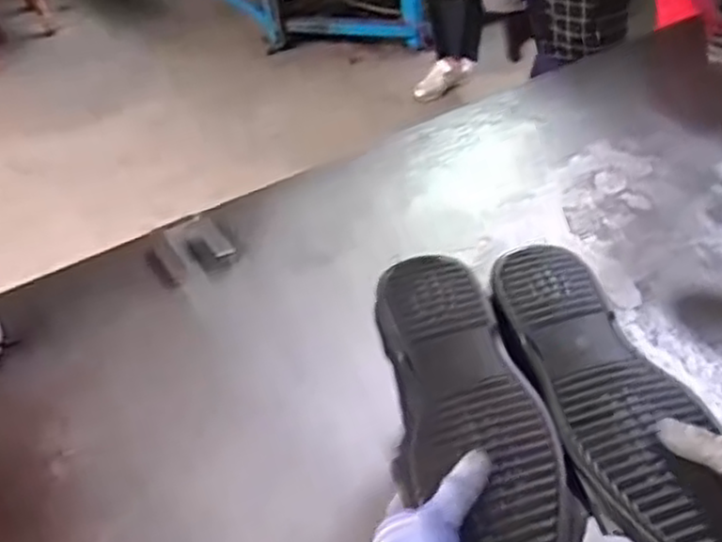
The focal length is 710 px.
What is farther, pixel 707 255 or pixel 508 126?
pixel 508 126

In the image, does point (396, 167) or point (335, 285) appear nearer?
point (335, 285)

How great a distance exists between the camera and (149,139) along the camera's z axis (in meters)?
2.54

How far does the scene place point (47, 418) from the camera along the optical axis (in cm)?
80.9

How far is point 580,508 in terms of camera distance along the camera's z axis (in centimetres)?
46.6

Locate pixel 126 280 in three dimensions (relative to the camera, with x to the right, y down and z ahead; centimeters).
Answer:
(-28.3, 1.3, 95.4)

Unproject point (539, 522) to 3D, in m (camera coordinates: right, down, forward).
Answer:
(0.119, 0.168, 0.463)

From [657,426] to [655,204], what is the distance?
556 mm

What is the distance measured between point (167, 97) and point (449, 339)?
2309mm

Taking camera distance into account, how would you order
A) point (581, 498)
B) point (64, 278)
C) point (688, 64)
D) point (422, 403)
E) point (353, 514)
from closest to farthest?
point (581, 498) < point (422, 403) < point (353, 514) < point (64, 278) < point (688, 64)

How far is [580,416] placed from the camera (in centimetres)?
50.7

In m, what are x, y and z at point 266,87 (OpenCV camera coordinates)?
(-0.330, -0.674, 2.739)

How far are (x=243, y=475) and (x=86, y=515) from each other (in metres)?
0.14

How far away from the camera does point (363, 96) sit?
2668 mm

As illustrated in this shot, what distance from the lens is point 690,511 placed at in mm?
440

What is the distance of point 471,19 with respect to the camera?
2.34m

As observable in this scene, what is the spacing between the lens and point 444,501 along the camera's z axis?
44.9 cm

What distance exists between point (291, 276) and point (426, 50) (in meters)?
2.07

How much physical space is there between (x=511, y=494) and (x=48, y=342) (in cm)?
63.2

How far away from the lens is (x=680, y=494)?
0.45 meters

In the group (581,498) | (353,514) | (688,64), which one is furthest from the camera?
(688,64)

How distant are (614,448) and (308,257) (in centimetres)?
52.1

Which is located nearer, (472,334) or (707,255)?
(472,334)
